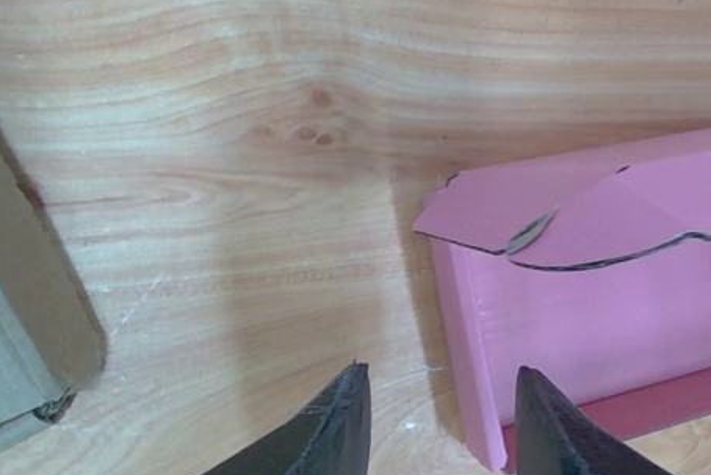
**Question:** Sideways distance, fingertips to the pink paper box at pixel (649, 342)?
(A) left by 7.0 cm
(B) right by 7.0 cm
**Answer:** B

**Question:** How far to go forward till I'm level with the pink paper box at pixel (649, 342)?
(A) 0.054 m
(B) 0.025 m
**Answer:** A

